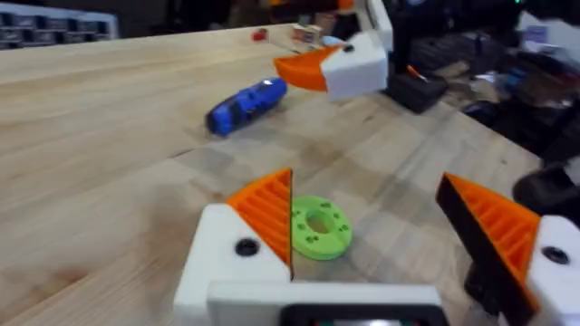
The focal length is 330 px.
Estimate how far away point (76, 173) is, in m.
0.371
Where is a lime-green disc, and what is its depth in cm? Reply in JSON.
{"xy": [316, 225], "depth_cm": 41.2}
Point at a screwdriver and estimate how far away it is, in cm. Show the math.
Location: (246, 103)
Opposite edges: (238, 92), (254, 118)
Size in pixels = √((254 − 238)² + (118 − 92)²) = 31 px
Real size ≈ 4.8 cm
Distance from the camera = focal length × real size / size in pixels = 330 × 4.8 / 31 = 51.1 cm
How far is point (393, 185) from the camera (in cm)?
54.3
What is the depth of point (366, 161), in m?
0.571
